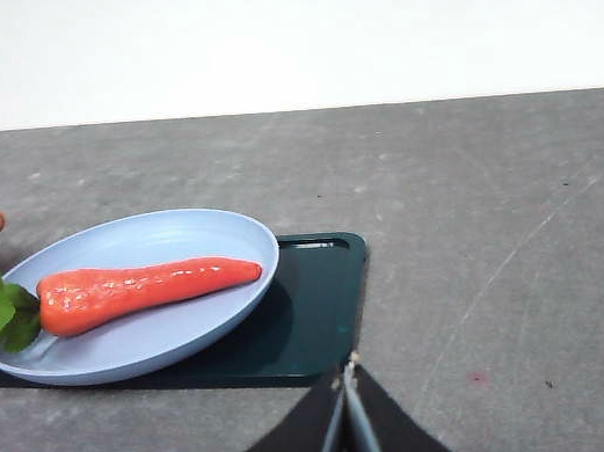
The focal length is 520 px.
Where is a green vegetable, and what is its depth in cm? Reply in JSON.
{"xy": [5, 310], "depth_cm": 28.4}
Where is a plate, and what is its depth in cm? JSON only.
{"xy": [146, 341], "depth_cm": 33.1}
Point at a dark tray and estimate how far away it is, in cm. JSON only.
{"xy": [298, 333], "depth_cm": 32.8}
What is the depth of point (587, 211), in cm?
42.3
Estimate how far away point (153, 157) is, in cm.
65.5
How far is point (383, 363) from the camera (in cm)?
30.4
